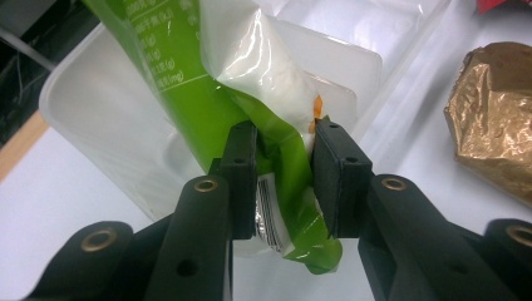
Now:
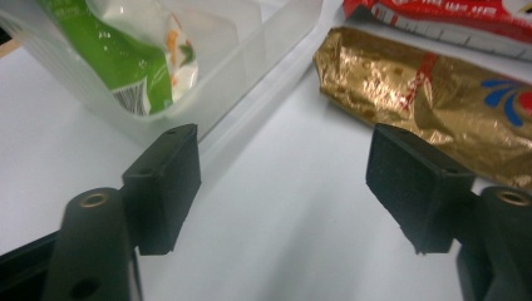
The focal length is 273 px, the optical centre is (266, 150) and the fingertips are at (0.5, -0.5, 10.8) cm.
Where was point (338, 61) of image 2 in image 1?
[485, 115]
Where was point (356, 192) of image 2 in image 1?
out of view
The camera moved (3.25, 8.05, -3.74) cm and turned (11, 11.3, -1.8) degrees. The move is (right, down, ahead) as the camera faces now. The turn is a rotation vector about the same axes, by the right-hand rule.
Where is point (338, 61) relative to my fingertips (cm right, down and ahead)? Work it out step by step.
Match in image 1: (485, 115)
Lens distortion: small
Corrected for the turn = (485, 115) rotated by (-11, -11.3, 1.8) degrees = (407, 174)
Parallax in y = 174 - 61 = 113 px
Pixels from centre = 174 - 150 = 24 px
Depth = (focal length × move down - pixels from centre × move ahead) / parallax = (273 × 8.05 - 24 × (-3.74)) / 113 = (2197.65 - (-89.76)) / 113 = 2287.41 / 113 = 20.2 cm
Right of the camera = (x - centre x) × depth / focal length = (338 - 266) × 20.2 / 273 = 5.3 cm
Down from the camera = (y - centre y) × depth / focal length = (61 - 150) × 20.2 / 273 = -6.6 cm
From the fingertips = (right, down, depth) - fingertips = (5.3, -6.6, 20.2) - (0.5, -0.5, 10.8) = (4.8, -6.1, 9.4) cm
Between the fingers? no
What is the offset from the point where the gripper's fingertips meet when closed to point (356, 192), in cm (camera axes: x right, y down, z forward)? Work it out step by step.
Match in image 1: out of view, so can't triangulate
Estimated depth ≈ 17.2 cm
Right of the camera = (x - centre x) × depth / focal length = (356 - 266) × 17.2 / 273 = 5.7 cm
Down from the camera = (y - centre y) × depth / focal length = (192 - 150) × 17.2 / 273 = 2.6 cm
From the fingertips = (right, down, depth) - fingertips = (5.7, 2.6, 17.2) - (0.5, -0.5, 10.8) = (5.2, 3.1, 6.4) cm
Between the fingers? no
